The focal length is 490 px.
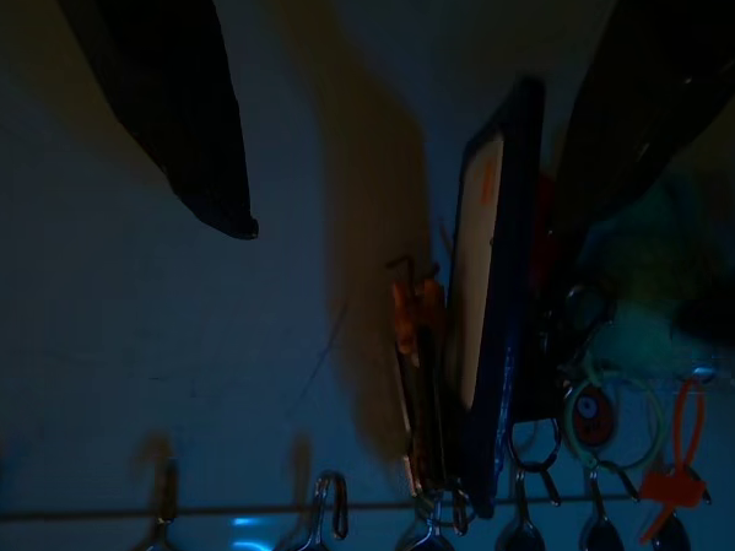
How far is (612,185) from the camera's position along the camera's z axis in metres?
0.087

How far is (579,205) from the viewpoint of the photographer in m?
0.099

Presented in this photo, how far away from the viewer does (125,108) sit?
2.89 inches

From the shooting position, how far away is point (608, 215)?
96 millimetres

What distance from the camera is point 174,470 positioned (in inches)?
5.80

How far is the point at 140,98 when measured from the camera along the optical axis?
0.232 ft

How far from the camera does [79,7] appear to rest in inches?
2.57

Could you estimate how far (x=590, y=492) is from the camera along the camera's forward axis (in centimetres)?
20.3

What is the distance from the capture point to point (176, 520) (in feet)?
0.473
